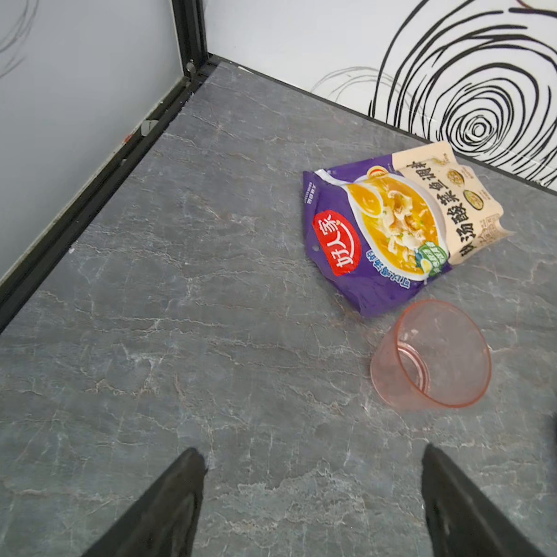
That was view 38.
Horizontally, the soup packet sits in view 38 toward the right.
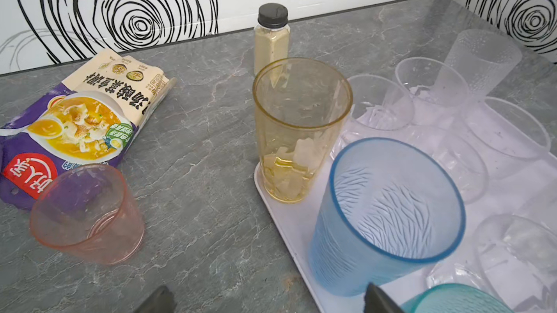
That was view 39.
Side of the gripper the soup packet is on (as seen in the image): left
